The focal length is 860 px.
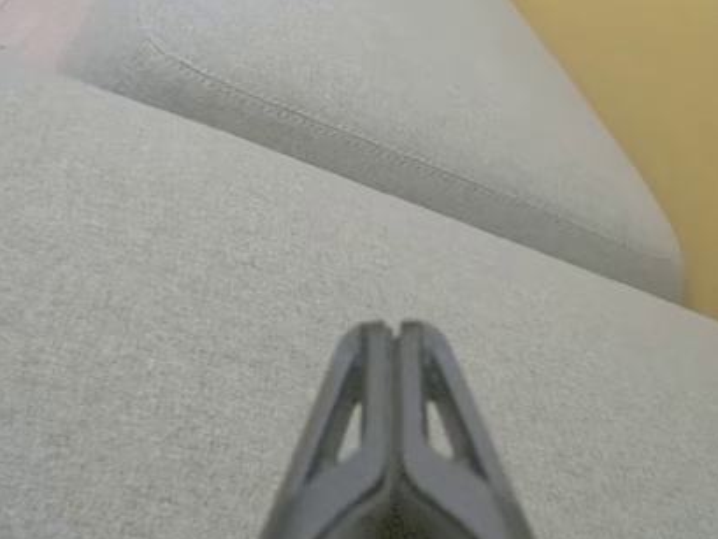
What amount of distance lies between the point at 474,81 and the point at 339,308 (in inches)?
19.00

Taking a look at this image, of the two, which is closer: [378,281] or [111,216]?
[111,216]

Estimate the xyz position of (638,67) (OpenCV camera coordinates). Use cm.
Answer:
(34.5, -25.0, 104.8)

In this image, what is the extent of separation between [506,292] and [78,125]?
224mm

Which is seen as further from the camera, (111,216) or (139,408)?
(111,216)

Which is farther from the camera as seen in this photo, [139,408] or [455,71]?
[455,71]

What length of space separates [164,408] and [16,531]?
0.06 meters

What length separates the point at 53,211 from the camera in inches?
12.94

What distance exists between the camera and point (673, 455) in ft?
1.23

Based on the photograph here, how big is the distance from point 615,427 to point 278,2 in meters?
0.49

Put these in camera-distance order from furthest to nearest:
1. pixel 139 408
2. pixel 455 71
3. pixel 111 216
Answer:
pixel 455 71, pixel 111 216, pixel 139 408

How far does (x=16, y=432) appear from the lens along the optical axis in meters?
0.24

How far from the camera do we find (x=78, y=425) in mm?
251

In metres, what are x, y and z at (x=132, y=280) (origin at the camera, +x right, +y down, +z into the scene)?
(-0.082, 0.004, 0.314)

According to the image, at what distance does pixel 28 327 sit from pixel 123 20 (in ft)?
1.47

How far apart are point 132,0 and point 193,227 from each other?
386 millimetres

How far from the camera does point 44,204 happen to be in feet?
1.08

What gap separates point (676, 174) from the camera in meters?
0.91

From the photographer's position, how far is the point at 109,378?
27.1 centimetres

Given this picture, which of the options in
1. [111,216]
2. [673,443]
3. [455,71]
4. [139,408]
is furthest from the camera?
[455,71]

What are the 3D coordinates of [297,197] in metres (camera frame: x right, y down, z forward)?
(-0.031, -0.036, 0.436)

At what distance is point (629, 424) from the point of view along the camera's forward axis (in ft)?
1.25

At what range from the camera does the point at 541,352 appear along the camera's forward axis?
402 millimetres
